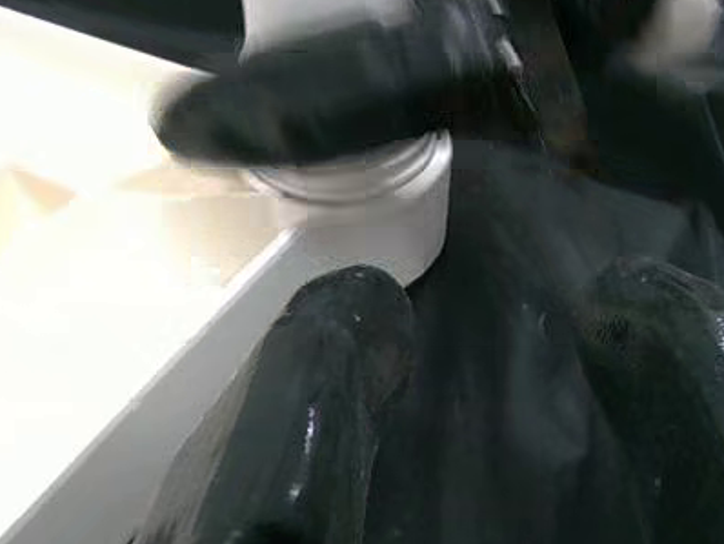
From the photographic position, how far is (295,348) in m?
0.07

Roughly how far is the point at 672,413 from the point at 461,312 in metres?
0.13

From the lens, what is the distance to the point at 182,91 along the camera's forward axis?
15.8 centimetres

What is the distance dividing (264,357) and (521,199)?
0.17 m

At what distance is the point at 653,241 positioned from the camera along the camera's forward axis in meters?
0.22

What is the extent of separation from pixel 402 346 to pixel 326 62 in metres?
0.07

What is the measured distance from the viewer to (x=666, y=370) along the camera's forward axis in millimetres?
70

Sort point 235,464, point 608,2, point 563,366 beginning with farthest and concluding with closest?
point 563,366, point 608,2, point 235,464

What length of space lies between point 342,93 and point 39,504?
85 mm

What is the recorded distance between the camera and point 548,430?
0.572 ft

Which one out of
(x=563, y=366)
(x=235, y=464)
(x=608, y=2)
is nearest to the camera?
(x=235, y=464)

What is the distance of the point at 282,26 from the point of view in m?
0.16

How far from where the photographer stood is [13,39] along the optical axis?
0.23 m

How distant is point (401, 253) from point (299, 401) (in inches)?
4.87

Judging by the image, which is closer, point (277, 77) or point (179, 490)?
point (179, 490)

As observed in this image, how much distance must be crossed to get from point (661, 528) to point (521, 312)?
13.2 cm

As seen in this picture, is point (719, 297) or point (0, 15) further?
point (0, 15)

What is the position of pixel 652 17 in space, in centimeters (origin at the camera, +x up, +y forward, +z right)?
(4.8, 13.4, 5.5)

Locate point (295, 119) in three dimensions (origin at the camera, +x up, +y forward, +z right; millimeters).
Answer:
(29, 140, -12)

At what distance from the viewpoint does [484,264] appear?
21.4 centimetres

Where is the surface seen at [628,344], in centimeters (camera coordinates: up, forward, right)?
(-0.8, 8.0, 3.0)

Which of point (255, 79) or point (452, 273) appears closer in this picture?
point (255, 79)

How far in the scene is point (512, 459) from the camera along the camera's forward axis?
17.0 centimetres
